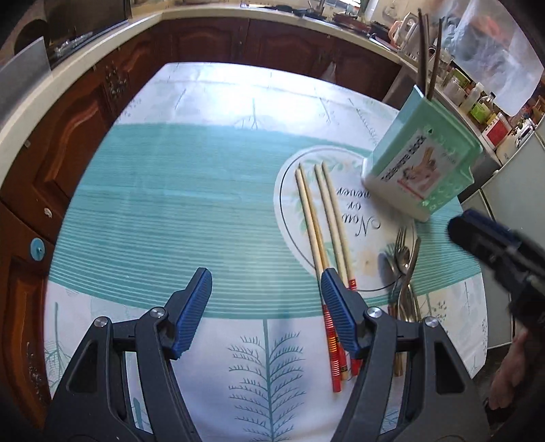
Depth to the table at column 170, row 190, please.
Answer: ~19.5 cm
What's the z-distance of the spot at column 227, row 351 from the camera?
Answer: ~13.7 cm
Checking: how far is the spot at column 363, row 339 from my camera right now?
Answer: ~6.5 cm
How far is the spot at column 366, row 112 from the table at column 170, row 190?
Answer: ~40.1 cm
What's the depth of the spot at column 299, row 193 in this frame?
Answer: ~22.4 cm
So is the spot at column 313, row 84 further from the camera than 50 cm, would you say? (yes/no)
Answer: no
